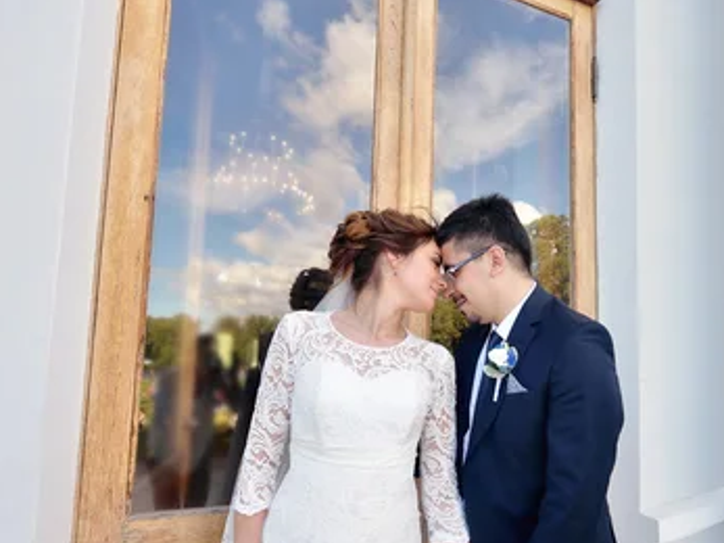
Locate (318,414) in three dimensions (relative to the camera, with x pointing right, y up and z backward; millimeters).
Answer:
(-107, -367, -1484)

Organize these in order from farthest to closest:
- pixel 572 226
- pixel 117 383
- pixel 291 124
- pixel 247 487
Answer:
1. pixel 572 226
2. pixel 291 124
3. pixel 117 383
4. pixel 247 487

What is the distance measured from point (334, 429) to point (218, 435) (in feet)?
2.00

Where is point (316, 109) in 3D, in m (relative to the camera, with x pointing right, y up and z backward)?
(-0.16, 0.60, -2.25)

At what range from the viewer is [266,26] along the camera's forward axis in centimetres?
223

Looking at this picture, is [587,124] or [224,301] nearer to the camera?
[224,301]

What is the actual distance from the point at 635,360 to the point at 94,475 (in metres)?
1.99

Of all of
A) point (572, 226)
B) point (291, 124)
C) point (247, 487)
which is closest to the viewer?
point (247, 487)

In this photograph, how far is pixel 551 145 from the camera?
269 centimetres

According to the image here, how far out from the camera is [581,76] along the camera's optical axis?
2.72m

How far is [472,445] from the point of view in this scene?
162 cm

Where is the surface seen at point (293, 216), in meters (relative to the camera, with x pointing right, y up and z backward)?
(-0.23, 0.19, -2.15)

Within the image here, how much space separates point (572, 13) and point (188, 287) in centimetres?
220

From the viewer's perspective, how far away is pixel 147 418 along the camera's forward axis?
1845 millimetres

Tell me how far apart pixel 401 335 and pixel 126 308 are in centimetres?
82

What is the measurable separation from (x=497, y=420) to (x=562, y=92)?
1822 millimetres

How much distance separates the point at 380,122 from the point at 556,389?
4.26ft

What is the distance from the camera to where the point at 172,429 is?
6.16 feet

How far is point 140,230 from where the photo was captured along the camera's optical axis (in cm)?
189

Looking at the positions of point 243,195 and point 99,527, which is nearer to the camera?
point 99,527

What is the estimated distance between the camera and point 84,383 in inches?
68.5

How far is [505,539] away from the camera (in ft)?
5.00
